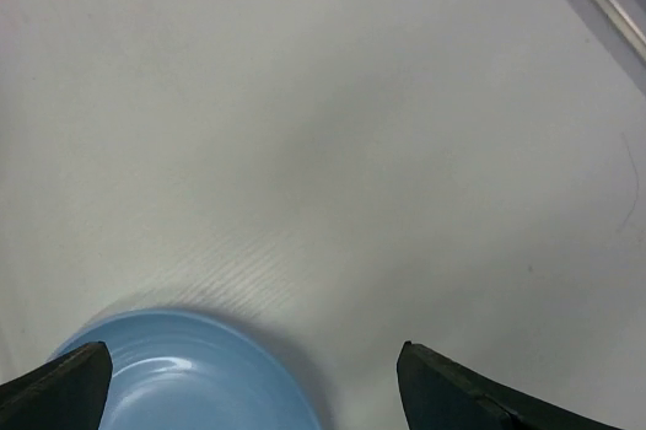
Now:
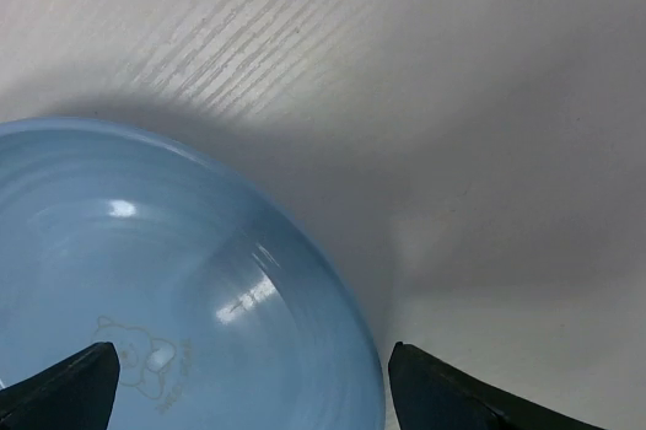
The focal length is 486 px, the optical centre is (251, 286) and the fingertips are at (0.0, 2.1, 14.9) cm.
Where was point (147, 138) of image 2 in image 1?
[198, 316]
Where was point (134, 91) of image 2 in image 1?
[195, 303]
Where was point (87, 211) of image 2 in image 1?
[156, 367]
